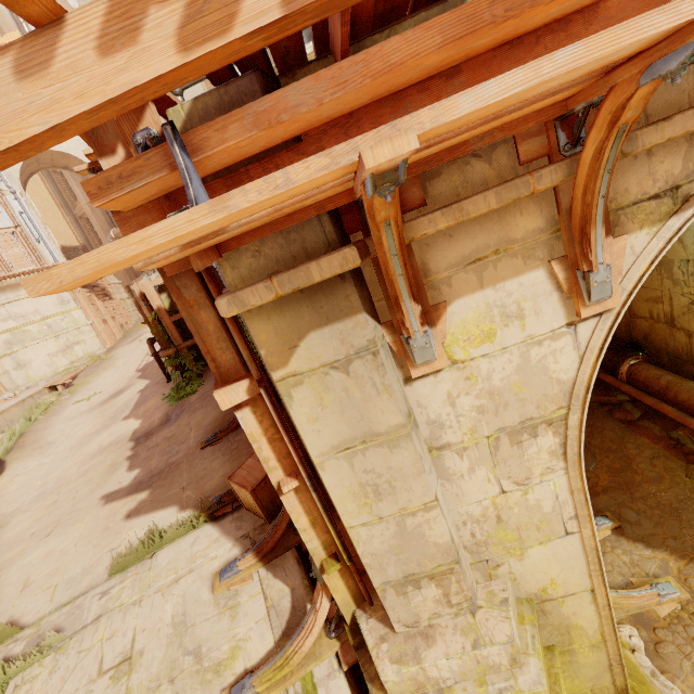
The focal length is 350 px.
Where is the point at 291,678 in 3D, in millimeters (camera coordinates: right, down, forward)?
(-505, 2993, 3135)

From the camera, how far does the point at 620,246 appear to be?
2.12m

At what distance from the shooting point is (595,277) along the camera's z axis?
2080 millimetres

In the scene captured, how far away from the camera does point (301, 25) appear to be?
4.13 feet

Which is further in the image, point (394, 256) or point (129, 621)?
point (129, 621)

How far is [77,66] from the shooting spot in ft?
3.96

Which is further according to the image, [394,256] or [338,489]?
[338,489]

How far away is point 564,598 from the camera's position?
3027mm

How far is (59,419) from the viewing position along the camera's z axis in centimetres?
1223

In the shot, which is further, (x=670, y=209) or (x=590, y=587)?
(x=590, y=587)

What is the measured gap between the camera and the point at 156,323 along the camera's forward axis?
9.48 metres

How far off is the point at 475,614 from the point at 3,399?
19.2 m

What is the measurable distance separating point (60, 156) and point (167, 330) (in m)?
21.3

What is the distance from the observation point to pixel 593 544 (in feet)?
9.24

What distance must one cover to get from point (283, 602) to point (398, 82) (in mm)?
4665

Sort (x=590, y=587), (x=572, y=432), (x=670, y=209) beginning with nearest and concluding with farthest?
(x=670, y=209) → (x=572, y=432) → (x=590, y=587)

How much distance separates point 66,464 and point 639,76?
477 inches

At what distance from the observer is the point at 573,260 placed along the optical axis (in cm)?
212

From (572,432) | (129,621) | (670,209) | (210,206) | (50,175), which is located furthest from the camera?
(50,175)

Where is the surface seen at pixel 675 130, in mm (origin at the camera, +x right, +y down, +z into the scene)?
(1760, -1160, 1861)

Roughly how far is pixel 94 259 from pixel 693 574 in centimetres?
725

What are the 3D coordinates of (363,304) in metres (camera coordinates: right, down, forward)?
(0.10, -0.25, 2.06)

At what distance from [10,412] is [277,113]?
1590 centimetres
